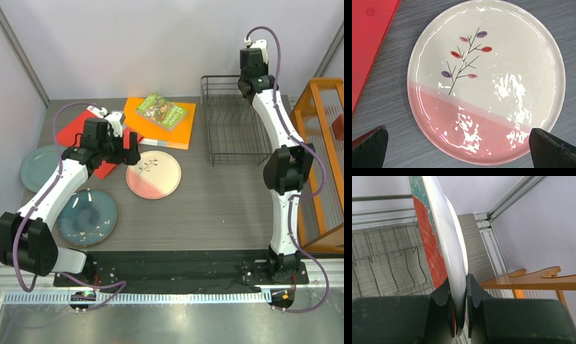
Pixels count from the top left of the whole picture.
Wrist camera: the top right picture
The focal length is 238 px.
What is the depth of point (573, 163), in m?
0.094
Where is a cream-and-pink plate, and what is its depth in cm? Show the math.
Location: (486, 80)
Opposite edges: (427, 137), (543, 25)
Span in the image = √((543 - 427)² + (137 - 25)²) = 161 px
Actual span ≈ 20.9 cm
Distance = focal length × actual span / span in the image = 238 × 20.9 / 161 = 30.9 cm
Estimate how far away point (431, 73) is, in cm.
29.0
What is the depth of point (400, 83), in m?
0.290
